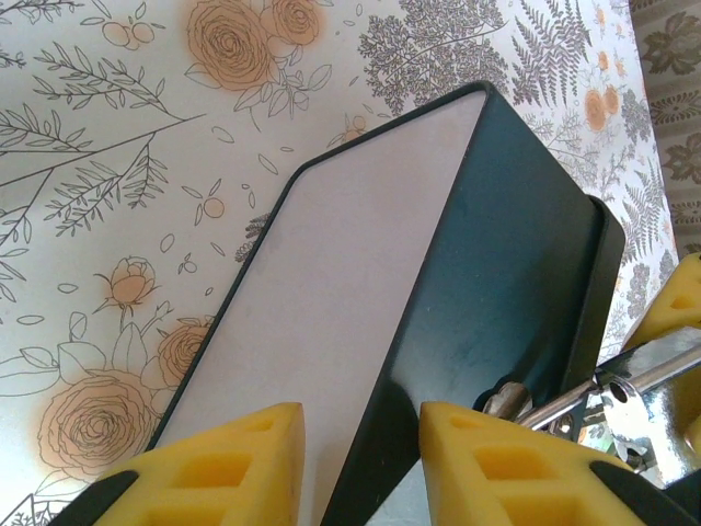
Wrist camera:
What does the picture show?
A dark green, box-like object with a pale flat face lies on a floral cloth, with yellow gripper fingers in front and shiny metal parts at the right.
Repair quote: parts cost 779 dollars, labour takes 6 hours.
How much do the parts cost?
The parts cost 779 dollars.
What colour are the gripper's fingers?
Yellow, with some black
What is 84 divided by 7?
84 divided by 7 is 12.
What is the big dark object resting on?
It is resting on a pale cloth with a printed flower and leaf pattern.
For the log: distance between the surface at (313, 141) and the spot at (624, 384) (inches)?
~6.8 in
